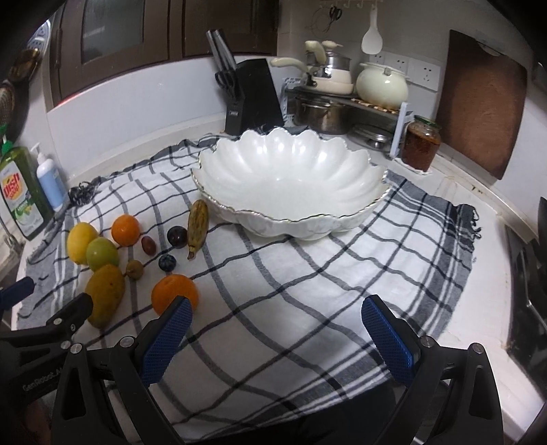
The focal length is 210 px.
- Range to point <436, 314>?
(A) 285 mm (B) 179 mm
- B
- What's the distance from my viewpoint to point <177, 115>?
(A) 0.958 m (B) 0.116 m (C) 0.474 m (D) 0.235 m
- C
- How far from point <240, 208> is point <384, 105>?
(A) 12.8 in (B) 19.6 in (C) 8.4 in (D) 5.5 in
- B
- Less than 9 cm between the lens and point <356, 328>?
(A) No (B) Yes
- A
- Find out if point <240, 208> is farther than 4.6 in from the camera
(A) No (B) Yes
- B
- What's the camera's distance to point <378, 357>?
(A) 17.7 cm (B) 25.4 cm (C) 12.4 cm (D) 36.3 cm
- A
